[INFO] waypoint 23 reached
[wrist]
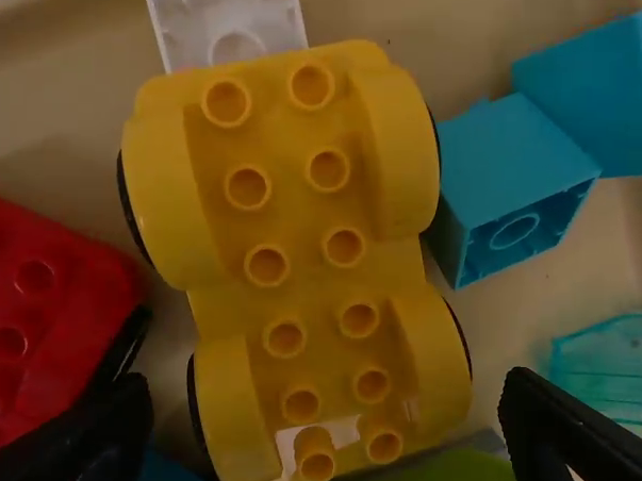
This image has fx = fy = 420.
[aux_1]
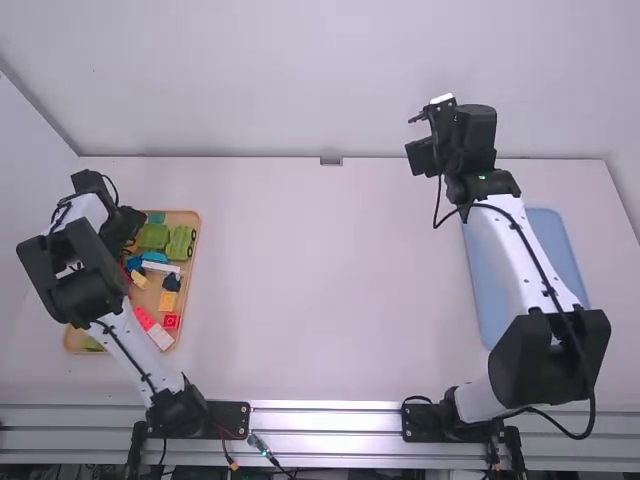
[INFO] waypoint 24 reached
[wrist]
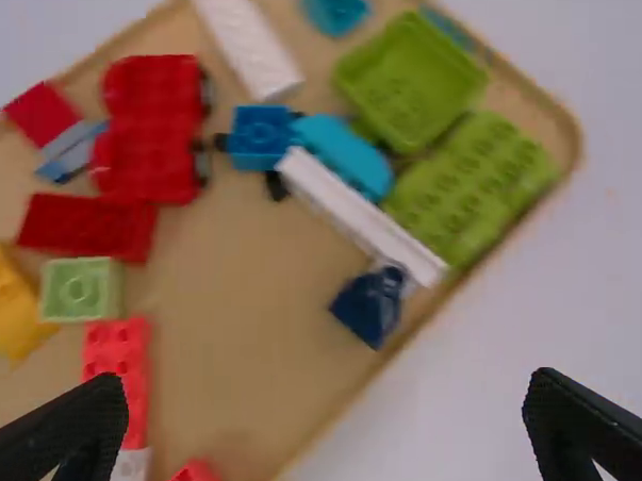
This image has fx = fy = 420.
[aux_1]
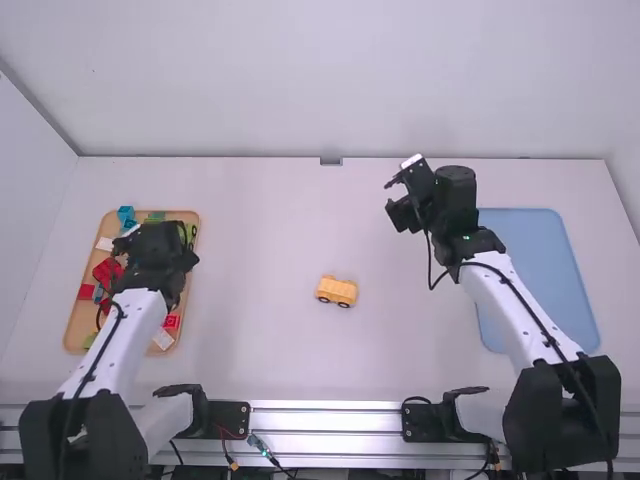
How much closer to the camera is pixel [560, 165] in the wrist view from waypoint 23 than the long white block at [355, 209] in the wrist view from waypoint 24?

12.1 cm.

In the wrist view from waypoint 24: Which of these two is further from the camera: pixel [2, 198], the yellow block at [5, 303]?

Pixel [2, 198].

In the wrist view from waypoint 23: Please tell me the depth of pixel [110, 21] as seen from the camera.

9.8 cm.

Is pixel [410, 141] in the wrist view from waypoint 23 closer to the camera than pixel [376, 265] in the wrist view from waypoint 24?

Yes.

